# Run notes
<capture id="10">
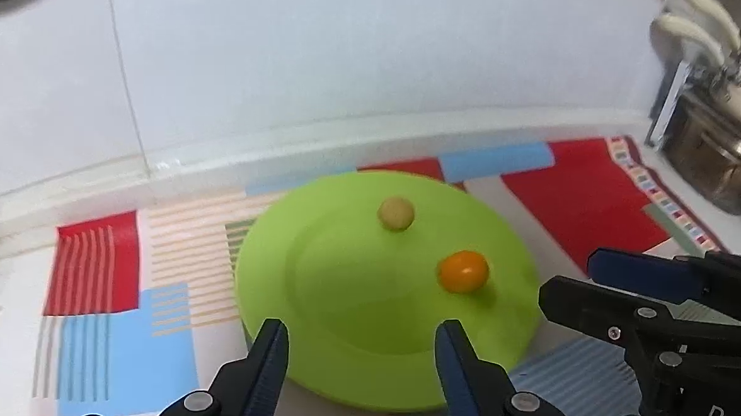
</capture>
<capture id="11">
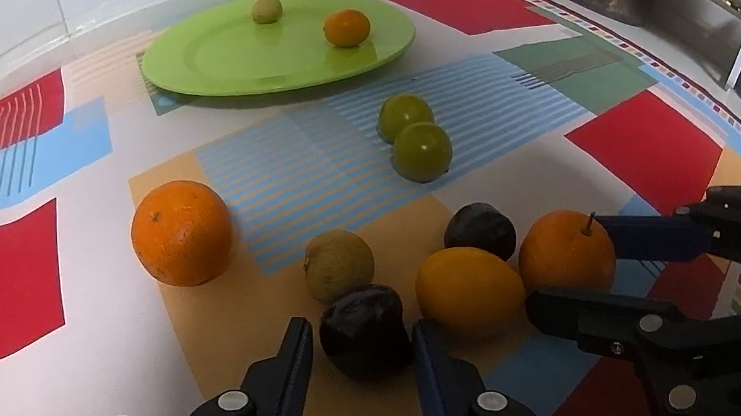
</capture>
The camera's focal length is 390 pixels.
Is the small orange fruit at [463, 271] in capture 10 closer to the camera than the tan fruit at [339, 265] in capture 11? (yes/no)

no

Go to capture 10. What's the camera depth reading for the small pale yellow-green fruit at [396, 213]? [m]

about 0.308 meters

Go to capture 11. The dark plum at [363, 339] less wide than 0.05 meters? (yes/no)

yes

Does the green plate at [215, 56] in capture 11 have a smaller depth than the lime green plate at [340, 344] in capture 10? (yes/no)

no

